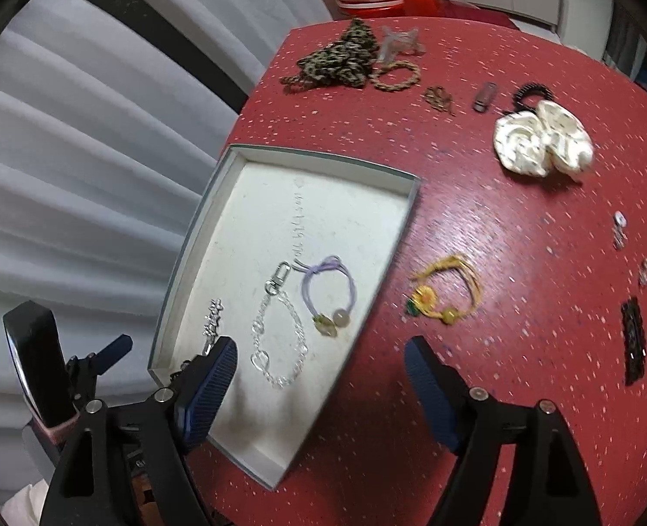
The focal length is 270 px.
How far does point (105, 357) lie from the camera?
0.172 meters

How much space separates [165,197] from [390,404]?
460 millimetres

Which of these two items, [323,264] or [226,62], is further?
[226,62]

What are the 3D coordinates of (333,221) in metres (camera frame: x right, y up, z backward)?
(0.009, 0.036, -0.233)

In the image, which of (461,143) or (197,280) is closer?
(461,143)

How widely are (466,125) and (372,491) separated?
349mm

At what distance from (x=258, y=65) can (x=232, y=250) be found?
51.8cm

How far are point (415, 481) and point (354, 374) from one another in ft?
0.385

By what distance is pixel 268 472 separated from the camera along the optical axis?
0.188 meters

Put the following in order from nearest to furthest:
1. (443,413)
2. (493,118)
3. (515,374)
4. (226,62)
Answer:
(443,413) < (515,374) < (493,118) < (226,62)

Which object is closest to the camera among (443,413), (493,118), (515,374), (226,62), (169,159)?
(443,413)

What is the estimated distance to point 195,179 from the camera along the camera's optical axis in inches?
18.34

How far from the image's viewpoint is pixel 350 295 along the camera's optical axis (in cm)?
21.3

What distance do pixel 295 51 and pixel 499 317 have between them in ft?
1.470

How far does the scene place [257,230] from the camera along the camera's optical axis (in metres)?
0.264

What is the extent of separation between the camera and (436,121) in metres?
0.217

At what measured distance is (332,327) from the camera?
213 mm

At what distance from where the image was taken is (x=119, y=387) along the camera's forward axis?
34.9 cm

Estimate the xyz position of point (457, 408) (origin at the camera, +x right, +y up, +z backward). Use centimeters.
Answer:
(4.3, -4.6, -6.8)

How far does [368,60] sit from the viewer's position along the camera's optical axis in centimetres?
23.6

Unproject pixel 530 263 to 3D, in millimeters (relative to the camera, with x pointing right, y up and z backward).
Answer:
(163, 1, -165)

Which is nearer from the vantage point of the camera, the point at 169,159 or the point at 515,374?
the point at 515,374

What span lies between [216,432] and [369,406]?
0.528 feet
